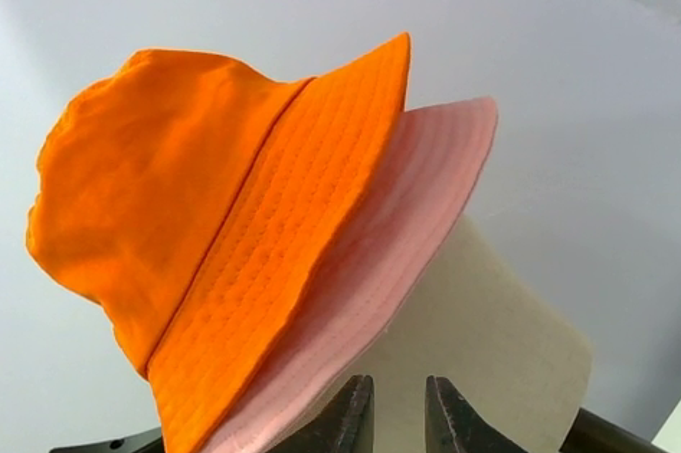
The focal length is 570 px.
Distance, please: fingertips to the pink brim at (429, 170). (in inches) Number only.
5.2
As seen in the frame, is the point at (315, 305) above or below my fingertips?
above
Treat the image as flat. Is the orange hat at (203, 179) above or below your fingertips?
above
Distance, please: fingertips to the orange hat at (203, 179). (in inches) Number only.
6.1
